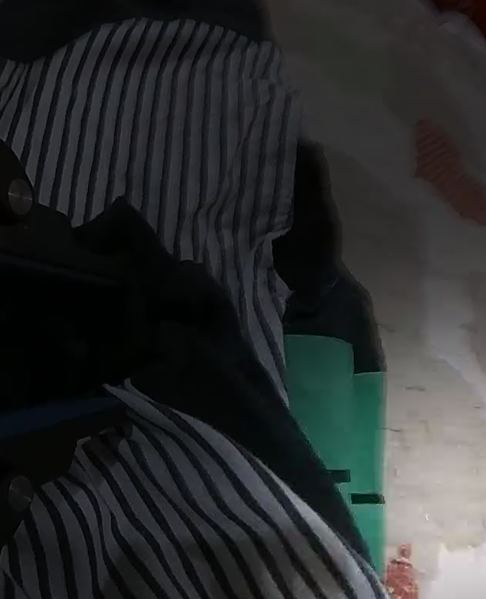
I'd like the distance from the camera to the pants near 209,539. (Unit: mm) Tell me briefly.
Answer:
That's 97 millimeters.
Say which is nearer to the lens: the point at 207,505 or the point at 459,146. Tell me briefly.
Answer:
the point at 207,505
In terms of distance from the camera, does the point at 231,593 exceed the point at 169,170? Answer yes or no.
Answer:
no
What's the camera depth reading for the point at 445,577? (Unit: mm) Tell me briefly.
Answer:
The camera is 153 millimeters from the point at 445,577.
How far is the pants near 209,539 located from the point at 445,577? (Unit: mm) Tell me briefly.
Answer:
119 millimeters or so.
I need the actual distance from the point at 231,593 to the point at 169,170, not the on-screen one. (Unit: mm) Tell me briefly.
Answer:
Straight line: 128 millimeters.
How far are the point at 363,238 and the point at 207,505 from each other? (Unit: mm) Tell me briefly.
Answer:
Roughly 149 millimeters.
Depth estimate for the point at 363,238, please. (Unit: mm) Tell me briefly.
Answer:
Close to 213 millimeters.
